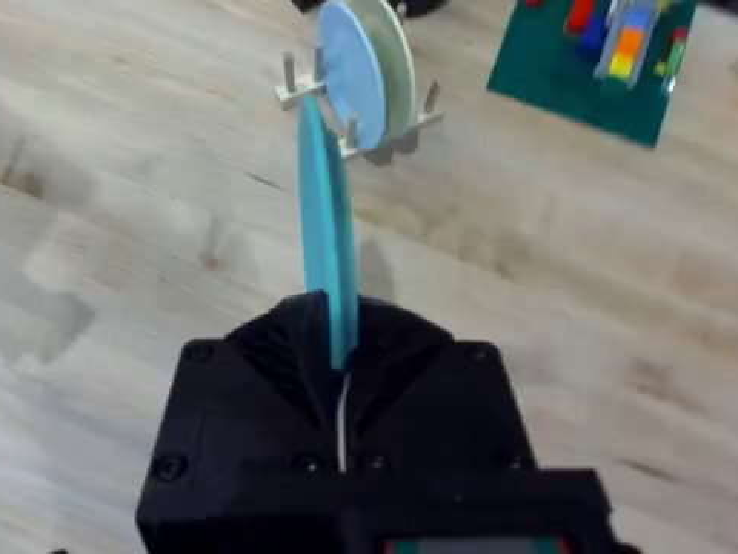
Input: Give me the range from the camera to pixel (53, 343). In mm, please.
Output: 457 millimetres.
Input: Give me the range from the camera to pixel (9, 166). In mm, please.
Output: 476 millimetres.
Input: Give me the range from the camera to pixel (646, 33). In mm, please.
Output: 457 millimetres.
